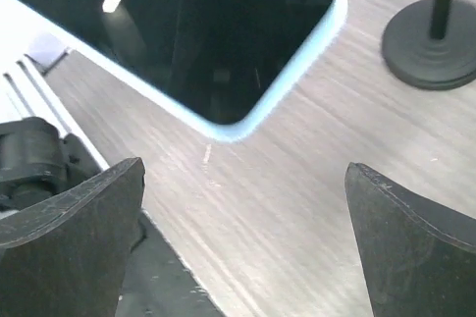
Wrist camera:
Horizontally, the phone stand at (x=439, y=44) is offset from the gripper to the right.
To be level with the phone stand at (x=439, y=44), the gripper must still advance 24 cm.
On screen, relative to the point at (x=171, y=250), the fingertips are higher.
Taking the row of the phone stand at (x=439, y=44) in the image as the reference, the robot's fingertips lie below it.
